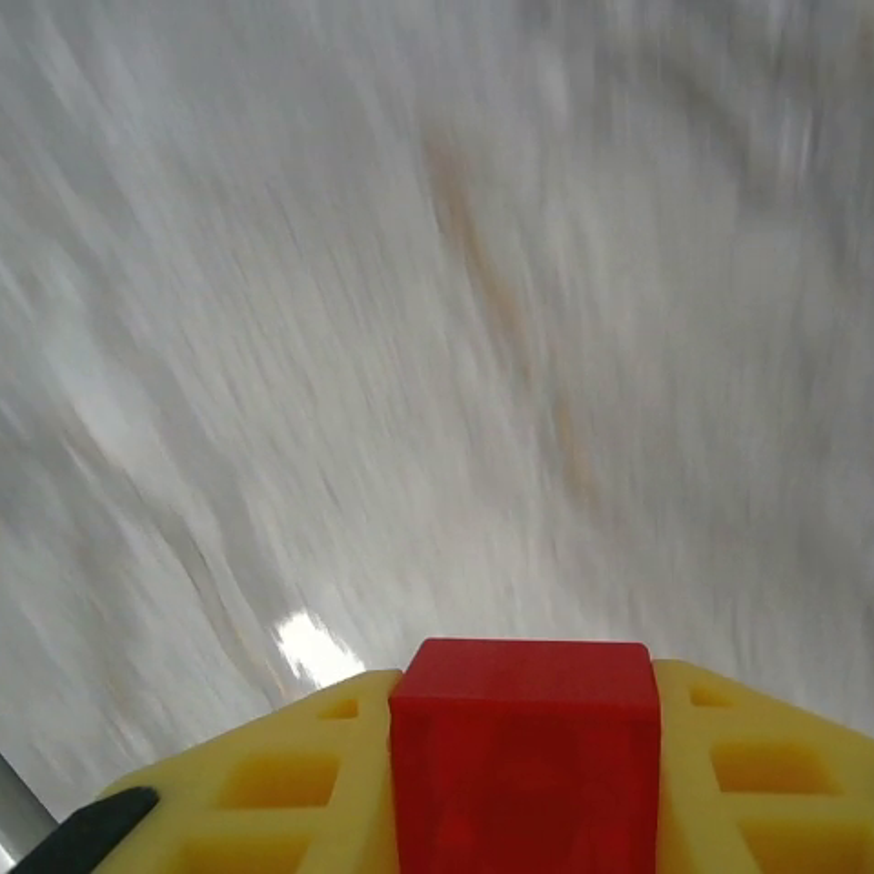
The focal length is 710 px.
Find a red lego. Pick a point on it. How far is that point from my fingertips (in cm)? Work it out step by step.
Where the fingertips would meet: at (522, 707), depth ≈ 9.3 cm
Red lego: at (523, 774), depth ≈ 7.6 cm
Ahead = object depth − fingertip depth = 7.6 − 9.3 = -1.7 cm
Right of the fingertips ≈ 0.0 cm
Down from the fingertips ≈ 0.1 cm
Distance = √(ahead² + right² + down²) = √((-1.7)² + 0.0² + 0.1²) = 1.7 cm
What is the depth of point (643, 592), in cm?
18.4
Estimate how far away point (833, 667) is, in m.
0.176
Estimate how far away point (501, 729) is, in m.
0.076
